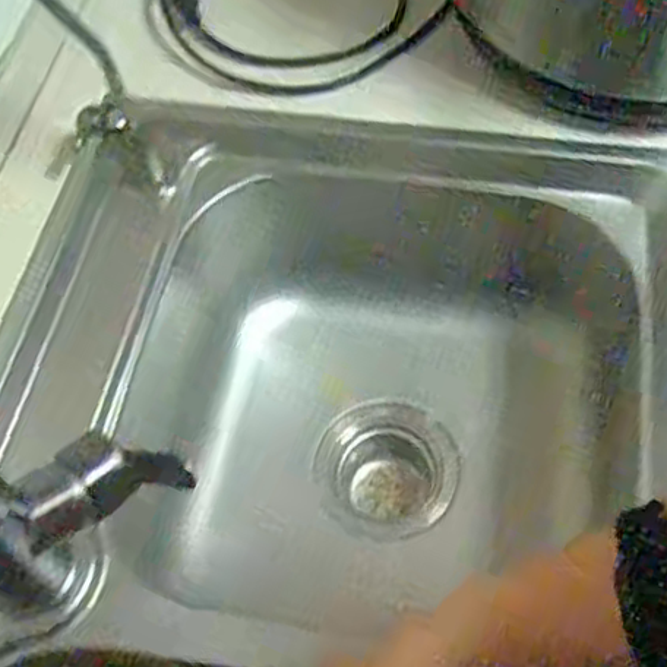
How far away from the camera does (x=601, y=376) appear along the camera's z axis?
0.668 meters

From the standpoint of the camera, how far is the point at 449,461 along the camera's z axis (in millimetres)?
722

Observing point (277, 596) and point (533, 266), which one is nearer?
point (533, 266)

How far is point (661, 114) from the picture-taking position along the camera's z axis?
0.625 m

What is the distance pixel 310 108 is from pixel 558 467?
1.082ft

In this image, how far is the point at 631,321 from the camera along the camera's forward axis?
63.9cm

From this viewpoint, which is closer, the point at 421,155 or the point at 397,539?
the point at 421,155

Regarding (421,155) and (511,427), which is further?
(511,427)

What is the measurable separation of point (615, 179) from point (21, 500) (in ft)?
1.396

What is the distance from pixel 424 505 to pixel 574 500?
117 mm

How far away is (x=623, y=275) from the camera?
2.058ft

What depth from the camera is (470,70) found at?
0.648 metres

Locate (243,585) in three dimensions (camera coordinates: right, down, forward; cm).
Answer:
(-7.0, 19.8, 72.5)

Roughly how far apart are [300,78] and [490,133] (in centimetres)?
15.3

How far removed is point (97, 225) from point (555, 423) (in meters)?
0.369

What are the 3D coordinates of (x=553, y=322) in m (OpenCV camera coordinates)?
(0.164, -0.008, 0.667)

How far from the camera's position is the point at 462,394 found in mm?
710

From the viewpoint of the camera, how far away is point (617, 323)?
645 mm

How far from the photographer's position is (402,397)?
719 millimetres

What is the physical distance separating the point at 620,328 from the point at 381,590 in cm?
28.1

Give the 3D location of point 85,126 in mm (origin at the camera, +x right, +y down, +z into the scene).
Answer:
(-166, -139, 613)
